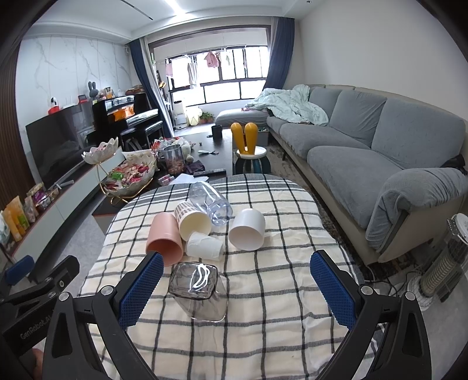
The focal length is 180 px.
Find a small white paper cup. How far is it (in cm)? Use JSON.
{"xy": [205, 245], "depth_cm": 32.1}
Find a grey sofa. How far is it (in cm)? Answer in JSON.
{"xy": [366, 152], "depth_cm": 95.8}
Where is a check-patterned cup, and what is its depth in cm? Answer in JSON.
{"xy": [193, 221], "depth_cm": 36.0}
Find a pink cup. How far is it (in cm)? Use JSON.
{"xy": [164, 238], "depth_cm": 30.1}
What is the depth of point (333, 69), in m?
1.705
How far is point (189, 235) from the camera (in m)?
0.362
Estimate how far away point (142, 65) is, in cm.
230.7
